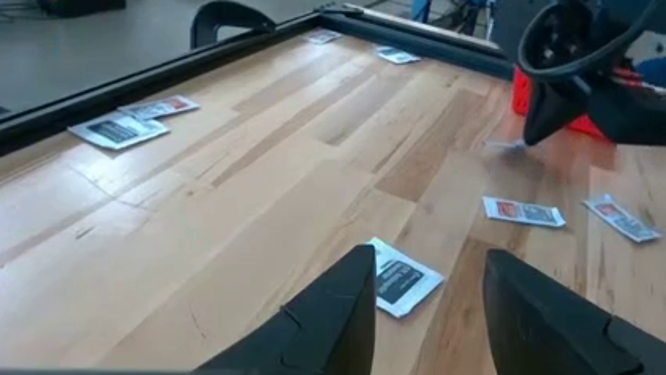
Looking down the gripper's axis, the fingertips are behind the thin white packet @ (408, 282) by 18.8 cm.
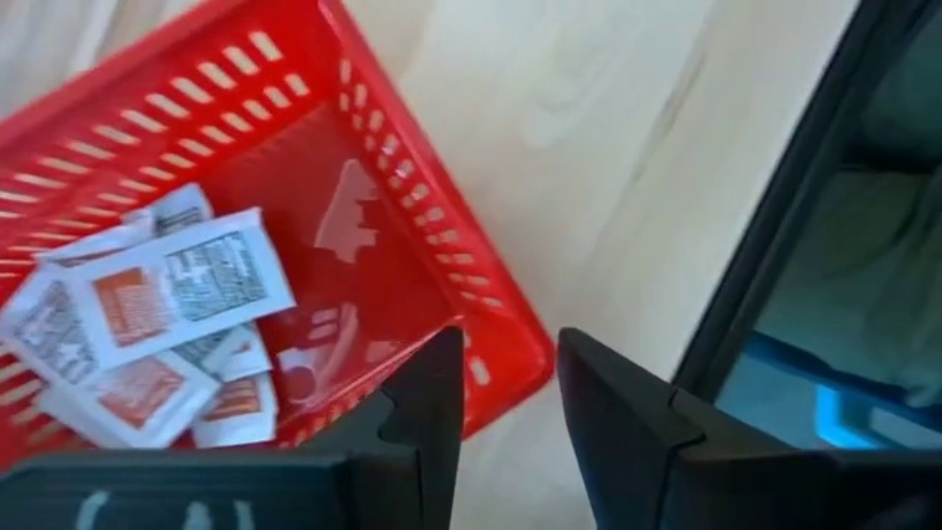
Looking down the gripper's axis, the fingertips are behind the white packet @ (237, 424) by 3.4 cm.
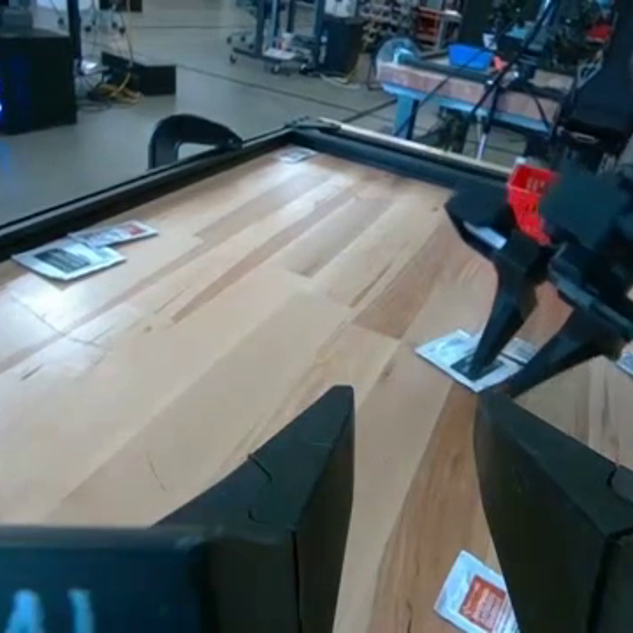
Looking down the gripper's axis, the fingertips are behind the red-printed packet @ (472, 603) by 8.8 cm.
